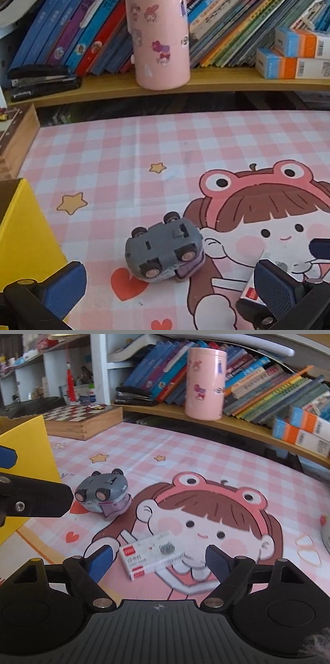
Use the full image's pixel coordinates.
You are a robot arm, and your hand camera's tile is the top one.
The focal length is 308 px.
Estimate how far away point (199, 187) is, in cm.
33.9
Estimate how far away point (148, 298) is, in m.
0.24
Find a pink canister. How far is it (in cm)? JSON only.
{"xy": [160, 34], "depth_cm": 38.4}
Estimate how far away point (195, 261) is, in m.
0.24
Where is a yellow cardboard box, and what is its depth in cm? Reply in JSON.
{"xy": [23, 236], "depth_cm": 17.2}
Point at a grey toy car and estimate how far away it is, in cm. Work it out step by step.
Location: (165, 254)
Opposite edges: (128, 268), (202, 234)
Apparent span = sqrt((202 - 128)^2 + (268 - 234)^2) = 81 px
True span: about 6.3 cm
Depth = focal length * true span / apparent span = 308 * 6.3 / 81 = 24.0 cm
